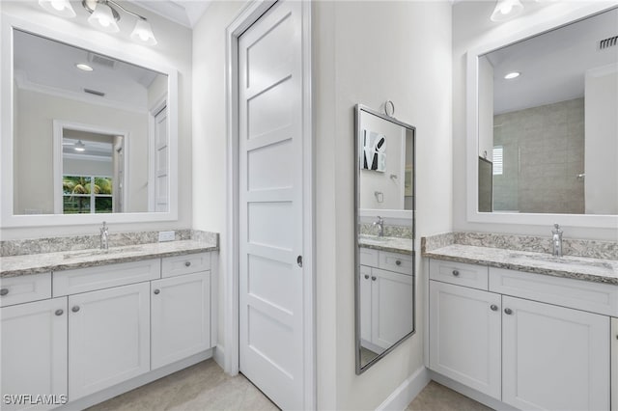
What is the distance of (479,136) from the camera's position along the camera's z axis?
209 cm

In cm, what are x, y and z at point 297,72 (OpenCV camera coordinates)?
(-6, -70, 145)

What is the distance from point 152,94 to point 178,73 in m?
0.31

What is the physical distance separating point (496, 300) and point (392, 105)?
1286 millimetres

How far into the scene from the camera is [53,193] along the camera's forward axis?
1.90m

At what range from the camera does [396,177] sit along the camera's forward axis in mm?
1629

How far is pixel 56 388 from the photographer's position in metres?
1.50

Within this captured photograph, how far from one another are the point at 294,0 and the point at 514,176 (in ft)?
6.08

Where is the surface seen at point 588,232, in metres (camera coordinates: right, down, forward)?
(1.72, 0.16, 1.69)

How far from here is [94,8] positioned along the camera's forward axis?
1954 millimetres

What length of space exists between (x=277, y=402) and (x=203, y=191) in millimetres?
1635

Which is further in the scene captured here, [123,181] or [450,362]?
[123,181]

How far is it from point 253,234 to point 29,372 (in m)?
1.34

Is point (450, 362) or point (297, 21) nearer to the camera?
point (297, 21)

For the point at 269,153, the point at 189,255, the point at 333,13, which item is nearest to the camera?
the point at 333,13

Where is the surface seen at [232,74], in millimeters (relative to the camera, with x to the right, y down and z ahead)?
(-553, -943, 1983)

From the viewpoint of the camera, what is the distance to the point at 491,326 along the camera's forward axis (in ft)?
5.33

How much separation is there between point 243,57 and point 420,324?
7.33ft

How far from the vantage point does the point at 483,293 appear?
1.66 m

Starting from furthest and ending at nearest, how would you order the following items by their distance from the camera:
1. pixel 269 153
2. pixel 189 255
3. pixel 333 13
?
pixel 189 255
pixel 269 153
pixel 333 13

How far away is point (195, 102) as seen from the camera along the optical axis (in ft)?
8.05

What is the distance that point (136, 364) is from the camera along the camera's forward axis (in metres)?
1.79

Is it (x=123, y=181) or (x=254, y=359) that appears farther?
(x=123, y=181)
